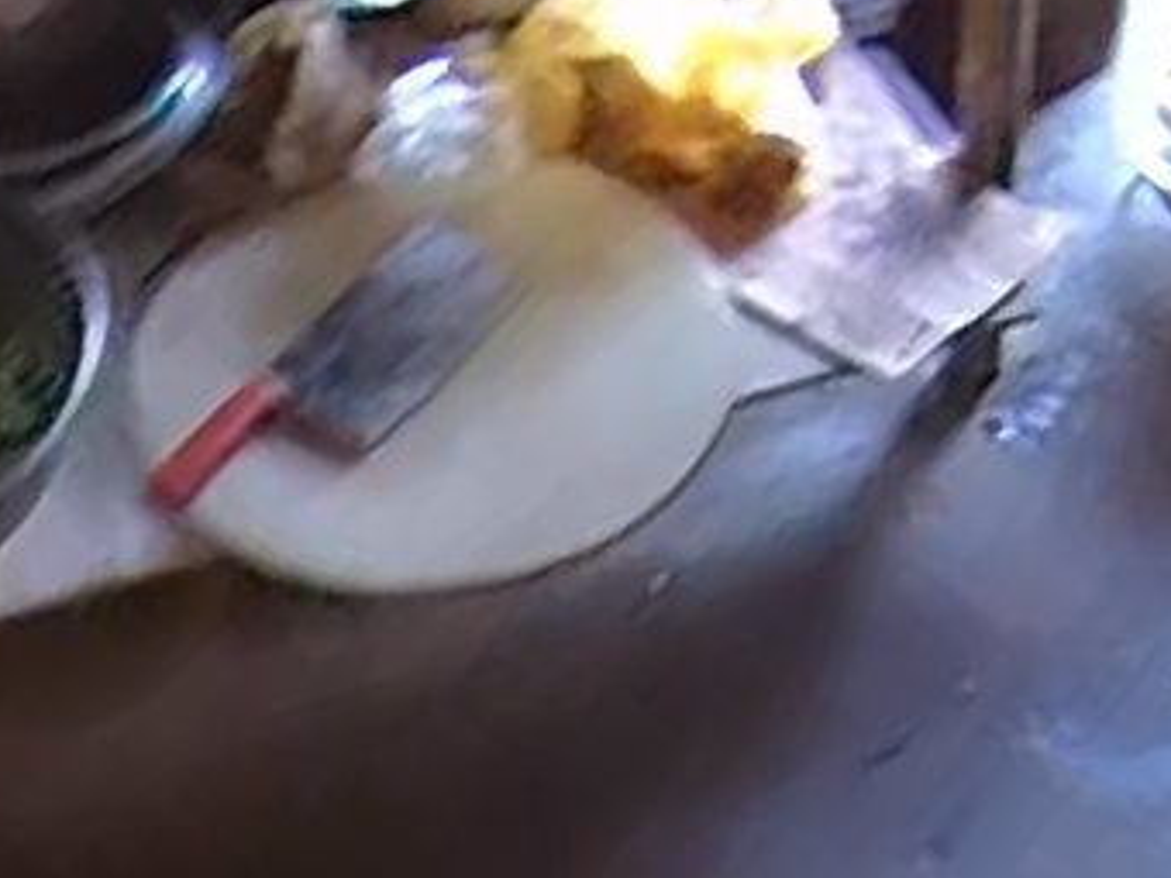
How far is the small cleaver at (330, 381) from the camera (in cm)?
160.5
